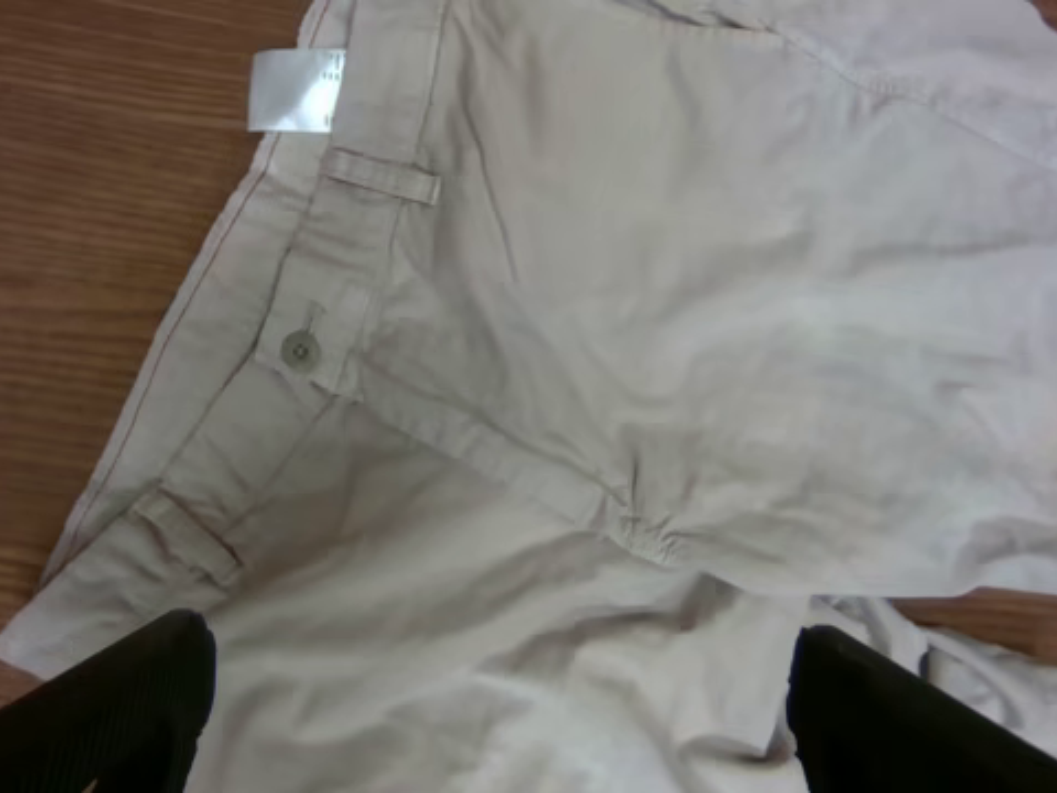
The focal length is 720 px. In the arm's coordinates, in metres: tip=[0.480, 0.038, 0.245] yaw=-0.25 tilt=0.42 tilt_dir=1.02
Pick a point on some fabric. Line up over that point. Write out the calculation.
Fabric: pixel (692, 333)
Where the gripper would land: (435, 437)
Gap right in the image ≈ 0.126 m
Gap up in the image ≈ 0.051 m
Image right, in the arm's axes = (cos(yaw), sin(yaw)) = (cos(-0.25), sin(-0.25)) = (0.969, -0.247)
Image up, in the arm's axes = (-sin(yaw), cos(yaw)) = (0.247, 0.969)
Move = gap right × image right + gap up × image up = 0.126 × (0.969, -0.247) + 0.051 × (0.247, 0.969) = (0.135, 0.018) m
New position = tip + move = (0.480, 0.038) + (0.135, 0.018) = (0.615, 0.056) m
Length of the move = √(0.135² + 0.018²) = 0.136 m
Lined up before moving (within 0.02 m)? 0.136 ≥ 0.02, so no
